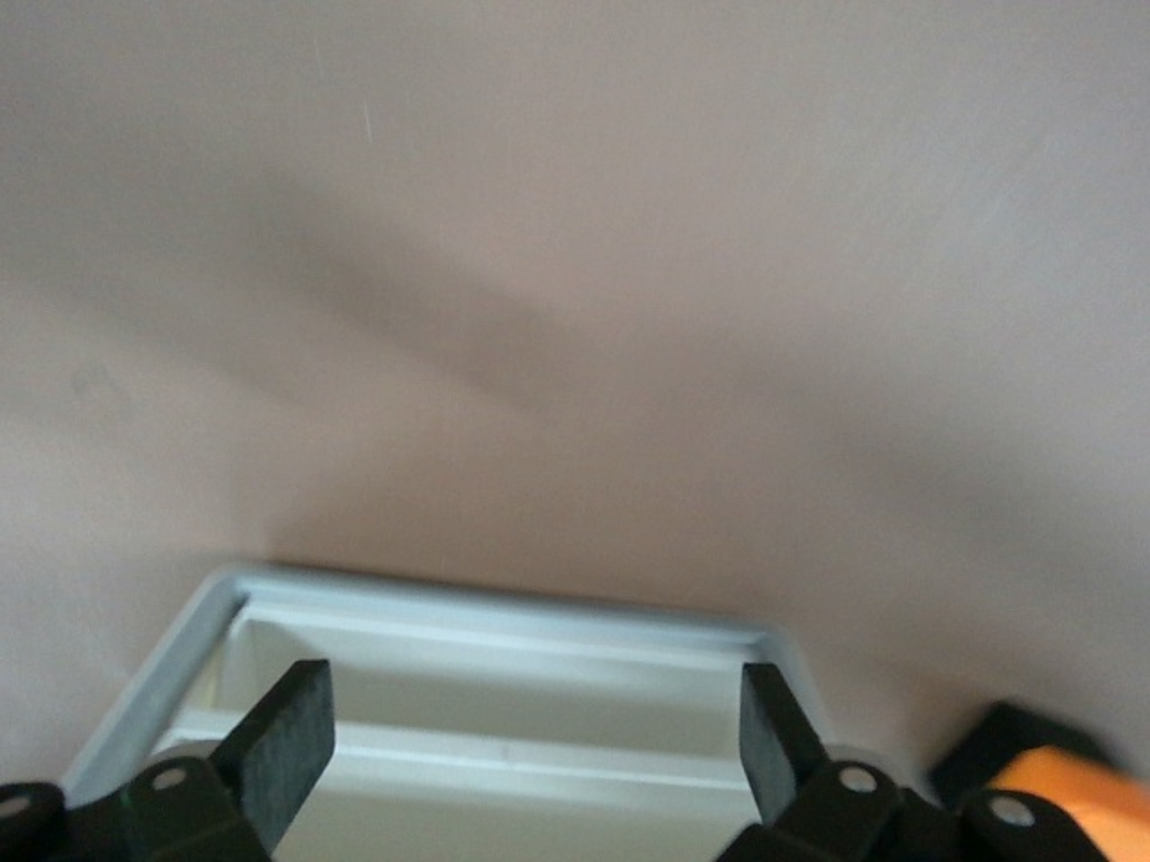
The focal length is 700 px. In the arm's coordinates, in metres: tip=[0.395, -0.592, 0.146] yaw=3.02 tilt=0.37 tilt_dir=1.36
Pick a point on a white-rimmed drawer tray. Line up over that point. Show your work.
White-rimmed drawer tray: pixel (504, 692)
Going straight down, the gripper lands at: (566, 421)
Error right in the image ≈ -0.035 m
Error up in the image ≈ -0.142 m
Image right, in the arm's axes = (cos(yaw), sin(yaw)) = (cos(3.02), sin(3.02)) = (-0.993, 0.121)
Image up, in the arm's axes = (-sin(yaw), cos(yaw)) = (-0.121, -0.993)
Move = error right * image right + error up * image up = -0.035 * (-0.993, 0.121) + (-0.142) * (-0.121, -0.993) = (0.052, 0.137) m
Goal = tip + move = (0.395, -0.592) + (0.052, 0.137) = (0.447, -0.455) m
Length of the move = sqrt(0.052^2 + 0.137^2) = 0.147 m
Lined up already (within 0.02 m)? 0.147 >= 0.02, so no
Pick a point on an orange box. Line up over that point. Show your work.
Orange box: pixel (1079, 798)
Going straight down, the gripper lands at: (566, 421)
Error right in the image ≈ 0.242 m
Error up in the image ≈ -0.178 m
Image right, in the arm's axes = (cos(yaw), sin(yaw)) = (cos(3.02), sin(3.02)) = (-0.993, 0.121)
Image up, in the arm's axes = (-sin(yaw), cos(yaw)) = (-0.121, -0.993)
Move = error right * image right + error up * image up = 0.242 * (-0.993, 0.121) + (-0.178) * (-0.121, -0.993) = (-0.219, 0.206) m
Goal = tip + move = (0.395, -0.592) + (-0.219, 0.206) = (0.176, -0.386) m
Length of the move = sqrt((-0.219)^2 + 0.206^2) = 0.301 m
Lined up already (within 0.02 m)? 0.301 >= 0.02, so no
